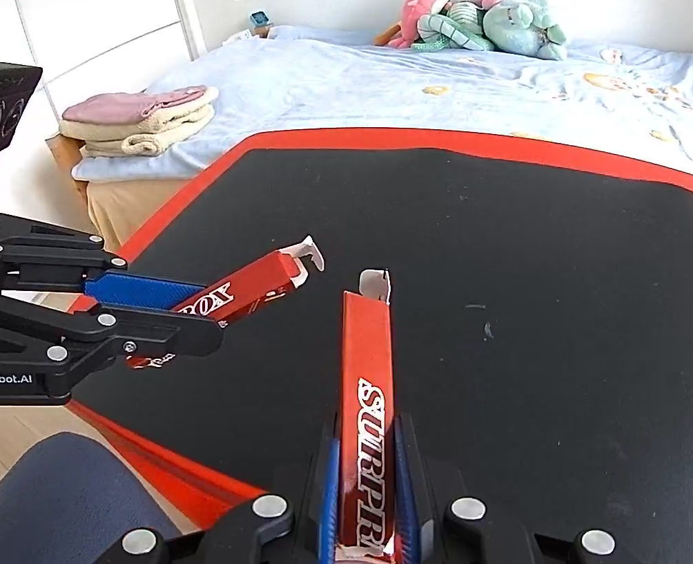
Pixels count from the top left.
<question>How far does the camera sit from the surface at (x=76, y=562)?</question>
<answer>20.4 centimeters</answer>
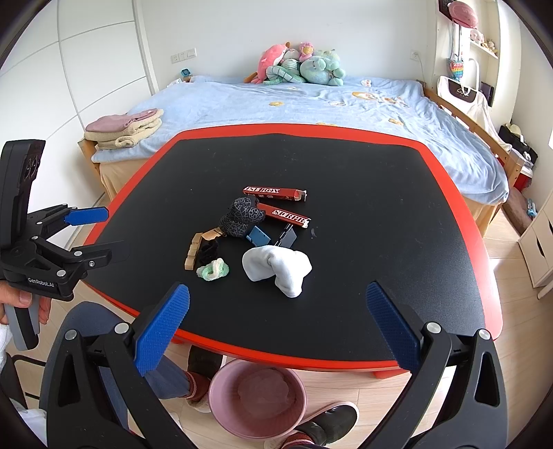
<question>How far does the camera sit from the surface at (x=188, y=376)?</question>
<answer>37.4 centimeters</answer>
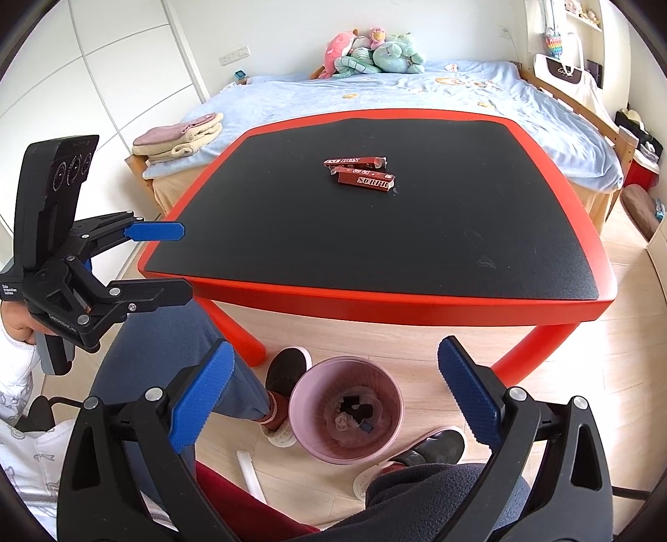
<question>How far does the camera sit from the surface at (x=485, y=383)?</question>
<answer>7.2 centimeters</answer>
